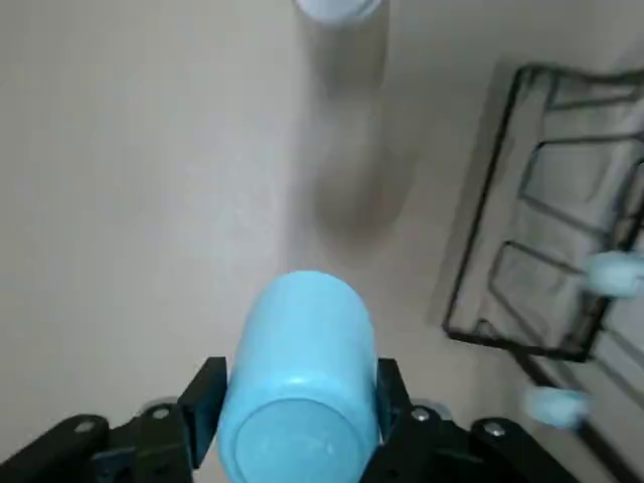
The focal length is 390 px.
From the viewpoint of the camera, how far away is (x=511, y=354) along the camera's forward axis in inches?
13.82

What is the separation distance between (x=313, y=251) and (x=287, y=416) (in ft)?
0.720

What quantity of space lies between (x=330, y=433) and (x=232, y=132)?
0.831ft

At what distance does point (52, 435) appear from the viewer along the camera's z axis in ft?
0.314

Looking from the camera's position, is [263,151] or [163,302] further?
[163,302]

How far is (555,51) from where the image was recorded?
0.290 m

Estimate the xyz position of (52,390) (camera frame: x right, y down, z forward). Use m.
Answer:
(-0.267, 0.142, 0.382)

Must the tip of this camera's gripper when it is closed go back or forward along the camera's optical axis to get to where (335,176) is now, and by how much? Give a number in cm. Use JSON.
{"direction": "forward", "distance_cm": 16.3}

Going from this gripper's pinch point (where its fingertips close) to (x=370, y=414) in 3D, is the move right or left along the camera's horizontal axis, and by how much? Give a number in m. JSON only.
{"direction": "right", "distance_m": 0.023}

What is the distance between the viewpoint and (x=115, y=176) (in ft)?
1.064

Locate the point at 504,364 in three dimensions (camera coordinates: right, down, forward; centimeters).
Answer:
(16.7, 10.9, 35.9)

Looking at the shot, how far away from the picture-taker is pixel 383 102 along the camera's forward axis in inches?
11.93

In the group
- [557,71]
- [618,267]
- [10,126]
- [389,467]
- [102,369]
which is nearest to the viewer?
[389,467]

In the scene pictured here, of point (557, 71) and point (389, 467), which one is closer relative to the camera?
point (389, 467)

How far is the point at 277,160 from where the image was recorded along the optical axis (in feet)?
1.040

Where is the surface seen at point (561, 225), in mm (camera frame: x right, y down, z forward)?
(199, -18, 323)

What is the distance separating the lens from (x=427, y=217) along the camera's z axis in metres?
0.326

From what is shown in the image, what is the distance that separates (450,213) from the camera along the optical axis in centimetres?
32.4

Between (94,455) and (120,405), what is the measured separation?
13.37 inches

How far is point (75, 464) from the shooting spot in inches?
3.63

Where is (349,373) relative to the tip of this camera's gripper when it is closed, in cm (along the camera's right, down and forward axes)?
(1.7, -0.8, -2.4)

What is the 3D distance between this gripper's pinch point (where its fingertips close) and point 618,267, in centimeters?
14.3

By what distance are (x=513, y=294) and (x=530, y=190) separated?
0.091 metres

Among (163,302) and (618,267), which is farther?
(163,302)

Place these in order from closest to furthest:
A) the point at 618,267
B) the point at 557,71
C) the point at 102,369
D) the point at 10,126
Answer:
1. the point at 618,267
2. the point at 557,71
3. the point at 10,126
4. the point at 102,369

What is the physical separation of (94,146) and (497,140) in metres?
0.326

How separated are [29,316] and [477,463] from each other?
410 millimetres
